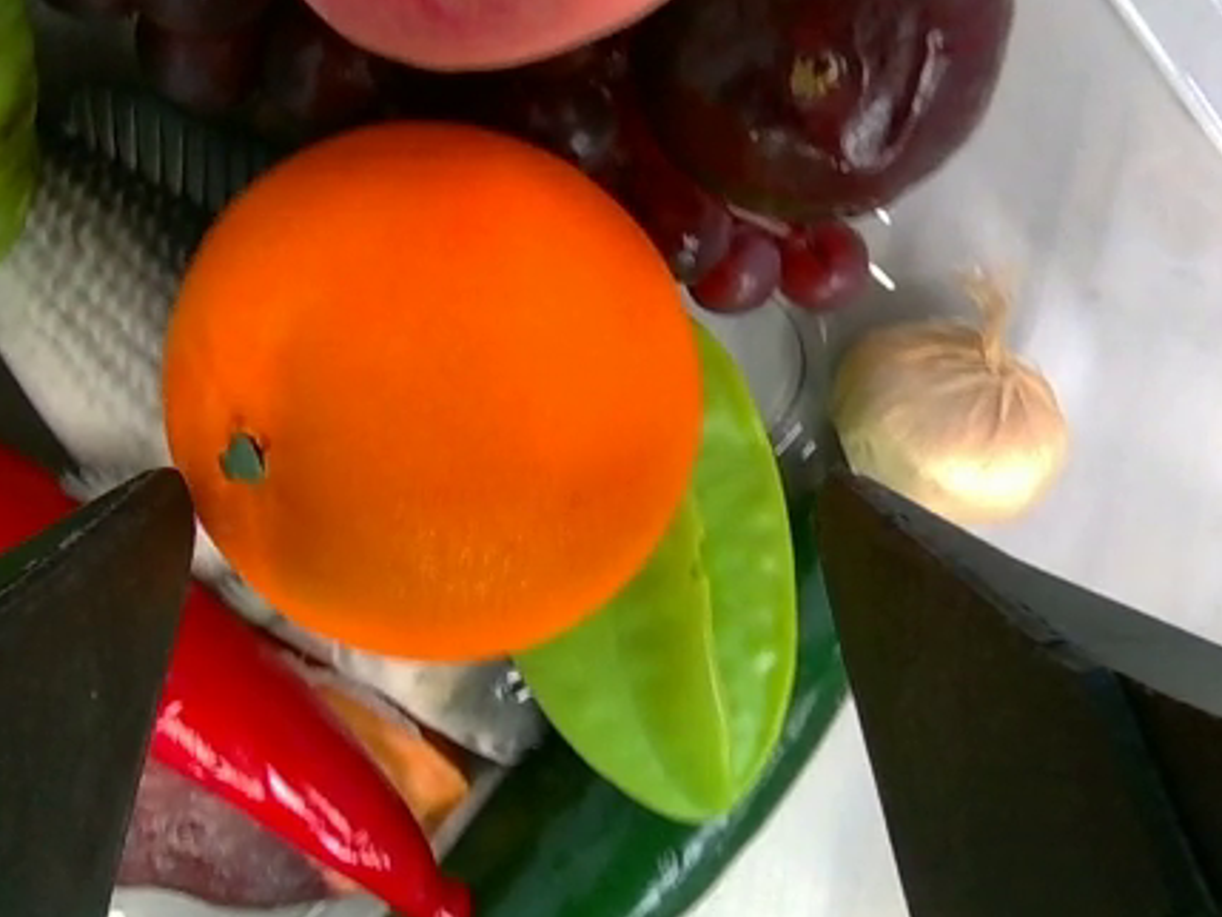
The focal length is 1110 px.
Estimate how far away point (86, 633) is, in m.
0.112
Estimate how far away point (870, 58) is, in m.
0.145
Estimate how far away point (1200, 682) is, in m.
0.080
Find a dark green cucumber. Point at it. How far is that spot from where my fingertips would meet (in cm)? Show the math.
Where the fingertips would meet: pixel (511, 508), depth ≈ 14.9 cm
Dark green cucumber: pixel (582, 878), depth ≈ 22.8 cm
Ahead = object depth − fingertip depth = 22.8 − 14.9 = 7.9 cm
Right of the fingertips ≈ 1.4 cm
Down from the fingertips ≈ 8.7 cm
Distance = √(ahead² + right² + down²) = √(7.9² + 1.4² + 8.7²) = 11.8 cm
